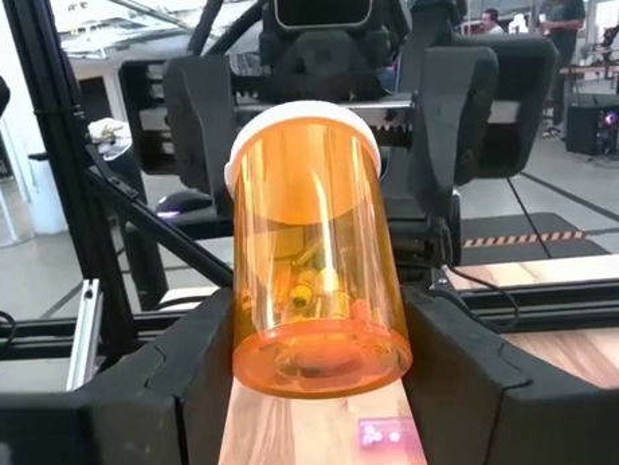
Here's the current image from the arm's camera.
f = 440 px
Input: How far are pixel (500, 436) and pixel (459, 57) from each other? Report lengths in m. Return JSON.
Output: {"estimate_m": 0.144}
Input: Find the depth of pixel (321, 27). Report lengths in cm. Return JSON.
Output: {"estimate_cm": 19.8}
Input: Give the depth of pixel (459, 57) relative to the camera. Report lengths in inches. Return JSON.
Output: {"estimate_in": 6.6}
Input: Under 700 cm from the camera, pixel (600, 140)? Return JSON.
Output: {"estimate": true}
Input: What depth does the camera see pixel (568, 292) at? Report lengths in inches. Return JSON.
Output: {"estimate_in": 21.5}
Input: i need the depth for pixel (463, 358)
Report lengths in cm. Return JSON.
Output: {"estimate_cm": 7.3}
